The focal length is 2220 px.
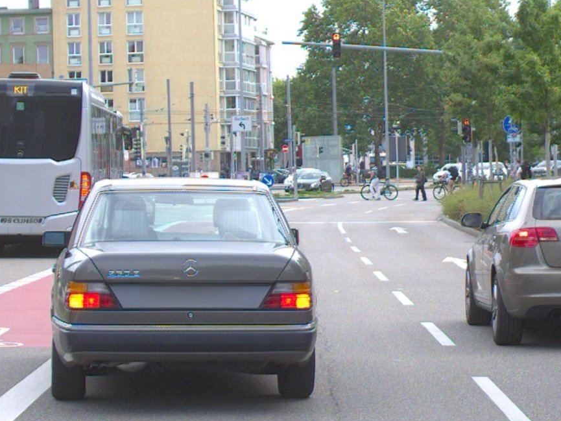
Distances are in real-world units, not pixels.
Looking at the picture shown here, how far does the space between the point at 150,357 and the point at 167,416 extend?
1.98 feet

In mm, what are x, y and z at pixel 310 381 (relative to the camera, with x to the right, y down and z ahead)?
(189, 1071, 14038)

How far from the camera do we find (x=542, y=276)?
17836 mm

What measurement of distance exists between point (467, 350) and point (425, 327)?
2.77 meters

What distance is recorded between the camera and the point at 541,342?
60.3ft

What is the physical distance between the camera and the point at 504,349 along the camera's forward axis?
18.4 metres

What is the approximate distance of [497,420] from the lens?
13.2 metres

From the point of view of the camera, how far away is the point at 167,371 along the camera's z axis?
1368cm

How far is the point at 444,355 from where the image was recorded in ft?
58.7

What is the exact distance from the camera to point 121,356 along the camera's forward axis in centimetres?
1312

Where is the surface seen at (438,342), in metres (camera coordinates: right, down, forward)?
(1.35, 1.13, 19.11)

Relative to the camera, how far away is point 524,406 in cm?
1390

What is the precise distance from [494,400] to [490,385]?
97cm

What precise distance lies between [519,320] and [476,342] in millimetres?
877

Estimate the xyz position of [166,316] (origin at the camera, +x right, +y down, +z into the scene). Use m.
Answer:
(-0.67, 0.62, 13.14)

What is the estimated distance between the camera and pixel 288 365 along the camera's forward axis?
13.2 m
